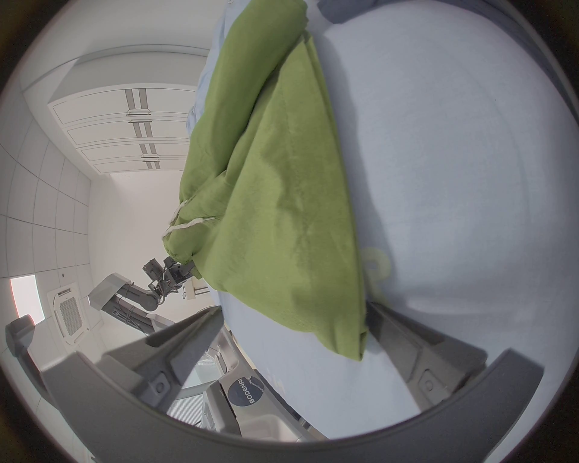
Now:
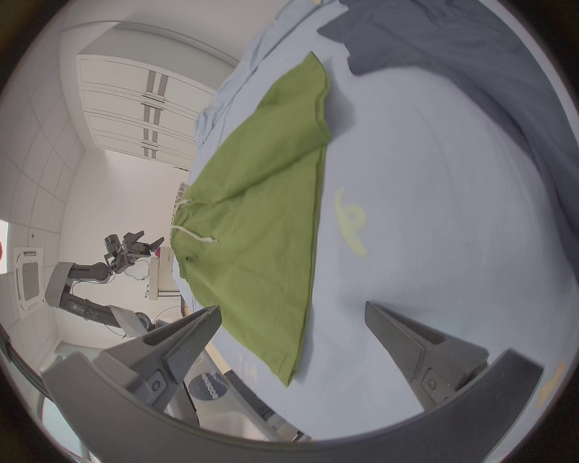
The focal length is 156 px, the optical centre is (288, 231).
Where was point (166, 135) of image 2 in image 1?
[163, 143]
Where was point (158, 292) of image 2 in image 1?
[195, 291]
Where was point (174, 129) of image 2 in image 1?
[169, 135]
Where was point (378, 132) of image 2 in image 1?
[401, 111]
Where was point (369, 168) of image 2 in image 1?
[394, 188]
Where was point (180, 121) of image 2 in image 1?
[172, 127]
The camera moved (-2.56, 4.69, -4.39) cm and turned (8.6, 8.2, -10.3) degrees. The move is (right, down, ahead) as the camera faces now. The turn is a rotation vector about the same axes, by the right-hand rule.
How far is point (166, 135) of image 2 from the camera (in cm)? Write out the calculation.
Match in image 1: (163, 143)
Lens distortion: too large to triangulate
Depth ≈ 133.0 cm
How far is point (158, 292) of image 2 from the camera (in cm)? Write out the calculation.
Match in image 1: (195, 291)
Lens distortion: too large to triangulate
Depth ≈ 243.9 cm
